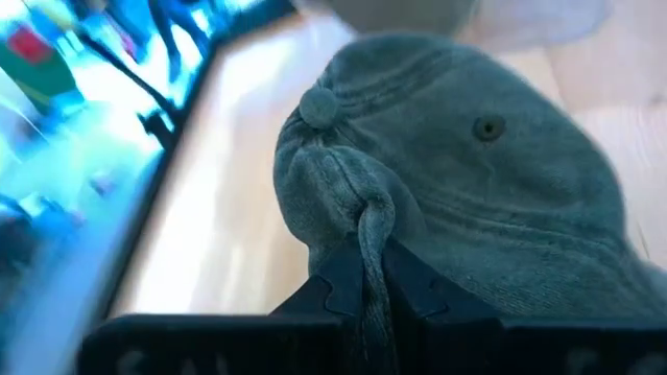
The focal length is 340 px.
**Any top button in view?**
yes

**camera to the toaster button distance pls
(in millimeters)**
I can't find the toaster button in this picture.

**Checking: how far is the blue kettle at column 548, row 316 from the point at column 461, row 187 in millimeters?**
The camera can't see the blue kettle from here.

